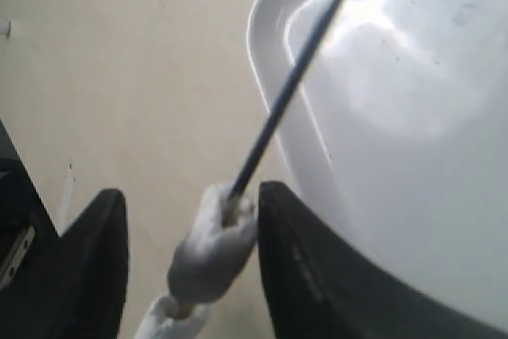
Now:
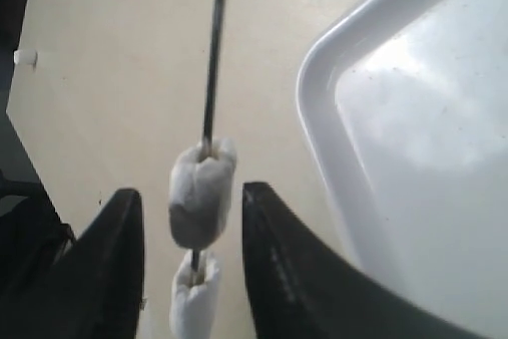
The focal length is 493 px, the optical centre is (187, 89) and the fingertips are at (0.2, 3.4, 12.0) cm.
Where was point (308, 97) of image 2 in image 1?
[257, 42]
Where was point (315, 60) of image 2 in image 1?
[263, 2]
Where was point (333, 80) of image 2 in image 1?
[281, 21]
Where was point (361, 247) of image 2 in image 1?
[306, 184]
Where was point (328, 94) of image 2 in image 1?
[276, 36]
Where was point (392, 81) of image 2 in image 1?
[335, 17]
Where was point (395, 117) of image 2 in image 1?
[338, 53]
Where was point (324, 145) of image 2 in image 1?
[273, 90]
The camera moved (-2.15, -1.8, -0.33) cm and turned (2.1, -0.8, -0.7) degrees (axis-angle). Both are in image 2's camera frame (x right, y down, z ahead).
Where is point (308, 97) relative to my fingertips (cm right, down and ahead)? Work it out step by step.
In image 1: (257, 42)
Lens distortion: small
With the camera's turn undone = (257, 42) rotated by (-2.1, 0.8, 0.7) degrees = (264, 61)
Shift in x = 264 - 308 = -44 px
Pixels from centre = 264 - 187 = 77 px
Depth = (focal length * move right - pixels from centre * move ahead) / shift = (493 * (-2.15) - 77 * (-0.33)) / (-44) = (-1059.95 - (-25.41)) / (-44) = -1034.54 / (-44) = 23.5 cm
Right of the camera = (x - centre x) * depth / focal length = (308 - 187) * 23.5 / 493 = 5.8 cm
Down from the camera = (y - centre y) * depth / focal length = (97 - 89) * 23.5 / 493 = 0.4 cm
Offset = (right, down, depth) - fingertips = (5.8, 0.4, 23.5) - (0.2, 3.4, 12.0) = (5.6, -3.0, 11.5) cm
Between the fingers? no
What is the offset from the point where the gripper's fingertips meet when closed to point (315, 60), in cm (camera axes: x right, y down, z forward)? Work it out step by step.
In image 1: (263, 2)
Lens distortion: small
With the camera's turn undone = (263, 2) rotated by (-2.1, 0.8, 0.7) degrees = (271, 21)
Shift in x = 271 - 315 = -44 px
Pixels from centre = 271 - 187 = 84 px
Depth = (focal length * move right - pixels from centre * move ahead) / shift = (493 * (-2.15) - 84 * (-0.33)) / (-44) = (-1059.95 - (-27.72)) / (-44) = -1032.23 / (-44) = 23.5 cm
Right of the camera = (x - centre x) * depth / focal length = (315 - 187) * 23.5 / 493 = 6.1 cm
Down from the camera = (y - centre y) * depth / focal length = (60 - 89) * 23.5 / 493 = -1.4 cm
Offset = (right, down, depth) - fingertips = (6.1, -1.4, 23.5) - (0.2, 3.4, 12.0) = (5.9, -4.8, 11.5) cm
Between the fingers? no
